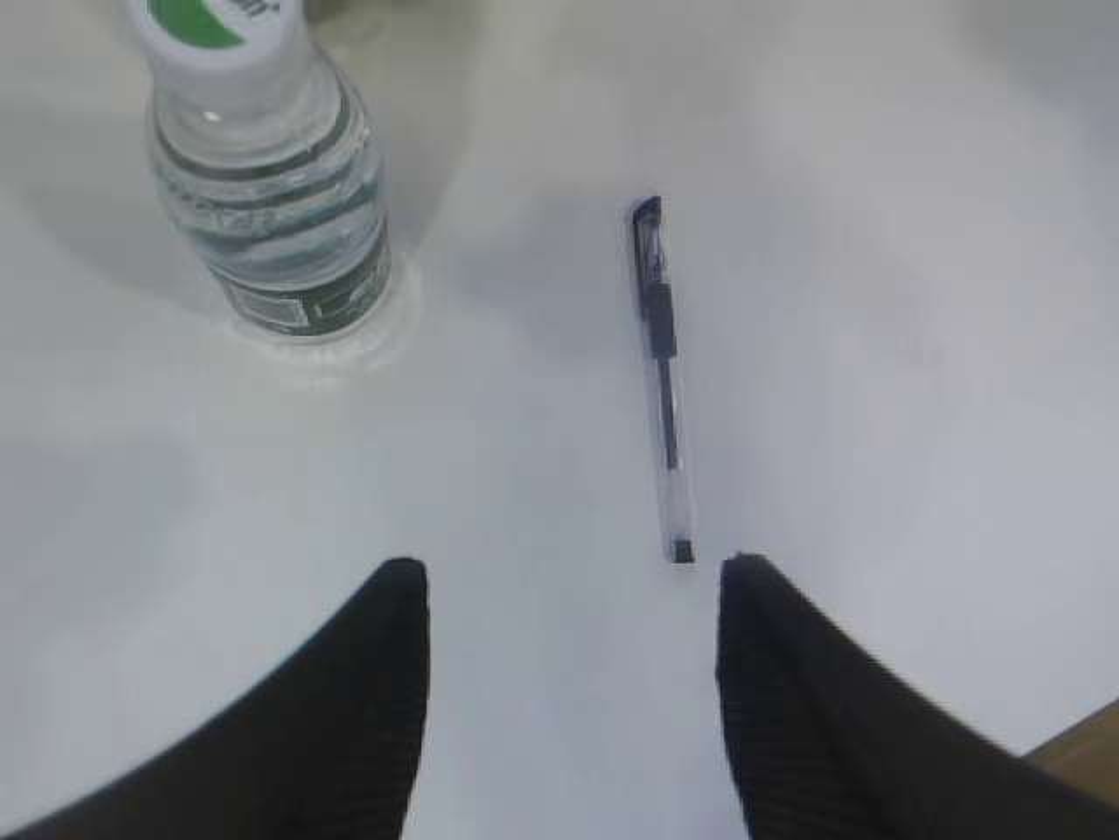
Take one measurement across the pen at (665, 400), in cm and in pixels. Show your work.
True size ≈ 14.8 cm
Opposite edges: (645, 201), (683, 565)
Apparent size = √((683 - 645)² + (565 - 201)²) = 366 px
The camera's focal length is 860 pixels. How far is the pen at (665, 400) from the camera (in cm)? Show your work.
Distance from the camera = focal length · true size / apparent size = 860 · 14.8 / 366 = 34.8 cm
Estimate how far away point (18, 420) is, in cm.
30.2
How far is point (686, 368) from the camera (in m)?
0.35
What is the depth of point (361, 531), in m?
0.32
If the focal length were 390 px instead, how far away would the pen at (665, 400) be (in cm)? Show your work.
Distance from the camera = focal length · true size / apparent size = 390 · 14.8 / 366 = 15.8 cm
